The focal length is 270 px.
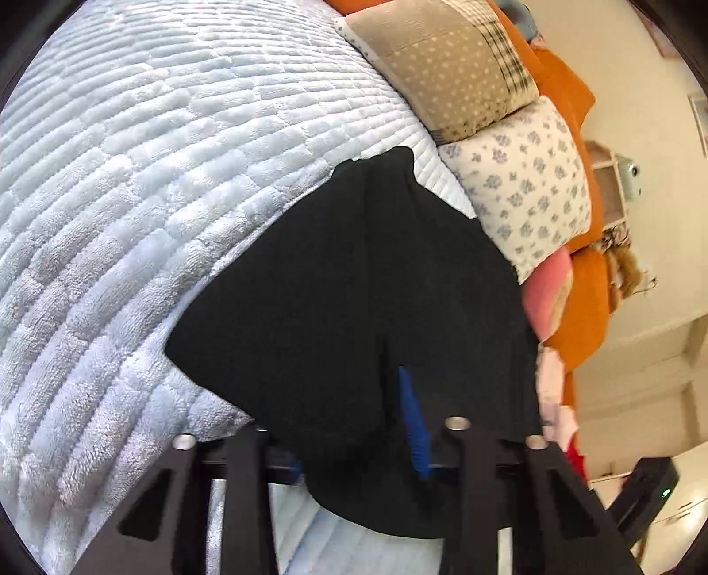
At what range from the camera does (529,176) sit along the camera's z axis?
1.503ft

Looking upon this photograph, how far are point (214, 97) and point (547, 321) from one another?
0.87 m

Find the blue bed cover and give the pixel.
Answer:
(133, 186)

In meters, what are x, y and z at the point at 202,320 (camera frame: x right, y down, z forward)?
(-0.065, 0.007, 0.100)

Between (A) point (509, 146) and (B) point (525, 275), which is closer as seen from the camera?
(A) point (509, 146)

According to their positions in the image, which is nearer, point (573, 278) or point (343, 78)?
point (343, 78)

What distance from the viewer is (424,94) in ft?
1.33

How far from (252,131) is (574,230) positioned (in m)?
0.75

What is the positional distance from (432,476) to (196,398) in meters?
0.10

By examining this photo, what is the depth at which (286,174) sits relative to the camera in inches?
6.65

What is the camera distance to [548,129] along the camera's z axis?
1.362 ft

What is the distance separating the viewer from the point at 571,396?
0.92 meters

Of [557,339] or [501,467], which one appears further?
[557,339]

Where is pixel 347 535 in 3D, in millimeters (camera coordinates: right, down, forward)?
(-6, 156, 131)

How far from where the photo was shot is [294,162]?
0.18m

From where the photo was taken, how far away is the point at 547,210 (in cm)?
48.6

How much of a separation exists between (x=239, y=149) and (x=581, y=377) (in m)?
2.43

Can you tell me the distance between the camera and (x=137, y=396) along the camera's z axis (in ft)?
0.26
